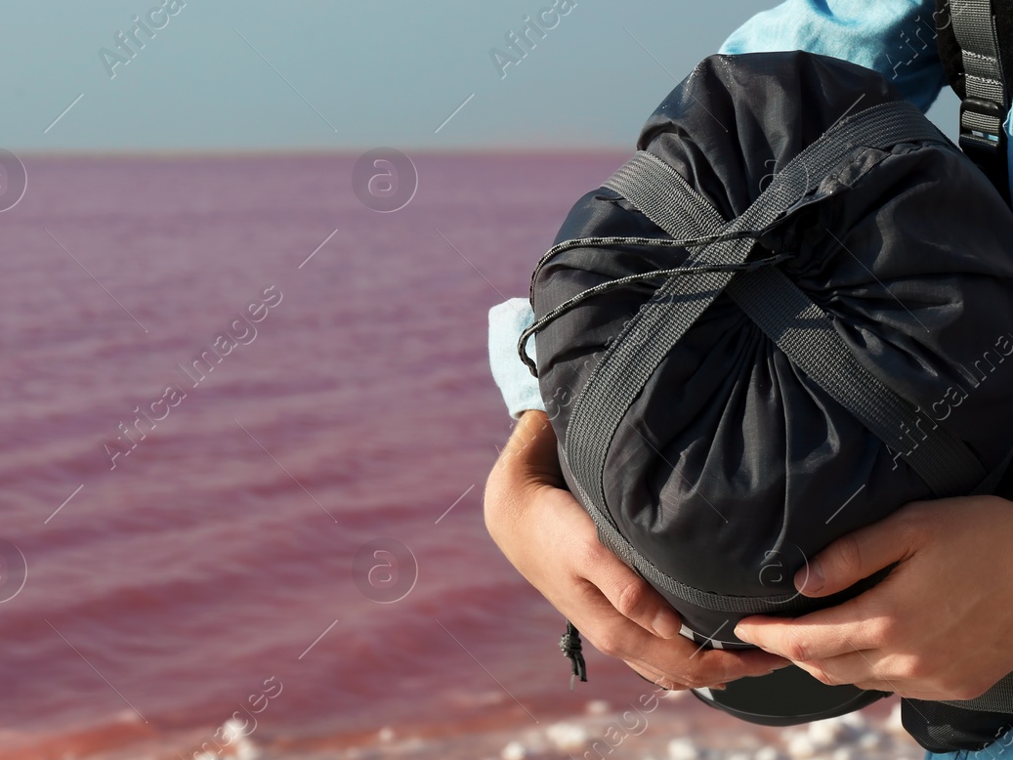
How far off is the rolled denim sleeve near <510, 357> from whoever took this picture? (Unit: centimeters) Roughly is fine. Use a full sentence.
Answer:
The distance between the lens and the rolled denim sleeve near <510, 357> is 93 centimeters.
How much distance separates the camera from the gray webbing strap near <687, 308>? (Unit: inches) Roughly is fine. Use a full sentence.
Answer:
The camera sees the gray webbing strap near <687, 308> at a depth of 28 inches.
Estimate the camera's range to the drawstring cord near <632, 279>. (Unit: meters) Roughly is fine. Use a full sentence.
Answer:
The range from the camera to the drawstring cord near <632, 279> is 0.72 meters.
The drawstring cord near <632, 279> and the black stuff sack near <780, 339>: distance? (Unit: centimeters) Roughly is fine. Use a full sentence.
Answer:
The 3D distance between the drawstring cord near <632, 279> and the black stuff sack near <780, 339> comes to 6 centimeters.
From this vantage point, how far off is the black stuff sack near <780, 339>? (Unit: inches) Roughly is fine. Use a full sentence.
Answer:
In this image, the depth of the black stuff sack near <780, 339> is roughly 28 inches.
